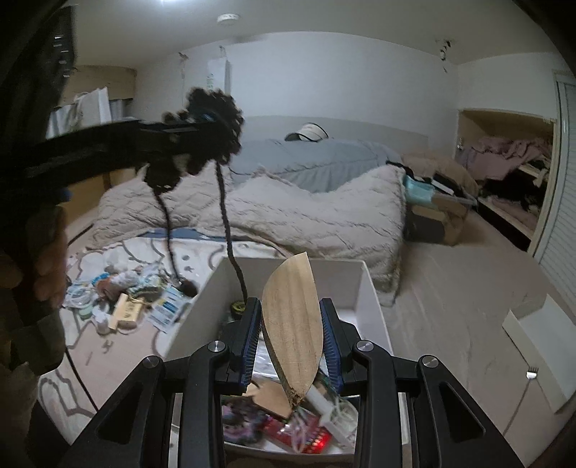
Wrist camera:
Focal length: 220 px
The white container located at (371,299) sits 316 mm from the camera.
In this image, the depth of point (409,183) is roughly 629 mm.
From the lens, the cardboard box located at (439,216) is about 634 mm away.
